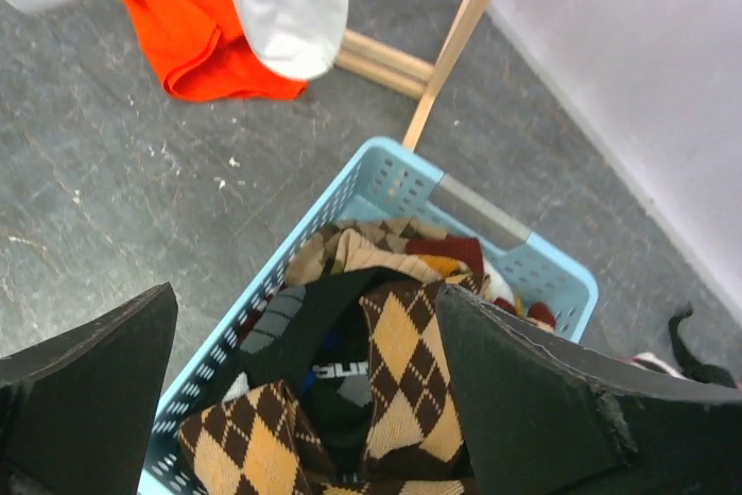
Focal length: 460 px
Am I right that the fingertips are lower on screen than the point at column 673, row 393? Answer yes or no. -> no
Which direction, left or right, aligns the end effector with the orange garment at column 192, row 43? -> left
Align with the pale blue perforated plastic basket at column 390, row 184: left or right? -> right
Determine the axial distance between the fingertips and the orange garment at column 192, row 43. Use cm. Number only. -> 34.8
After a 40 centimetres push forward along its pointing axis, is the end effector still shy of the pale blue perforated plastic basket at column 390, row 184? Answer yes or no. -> no
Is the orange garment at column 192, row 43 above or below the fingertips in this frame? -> above
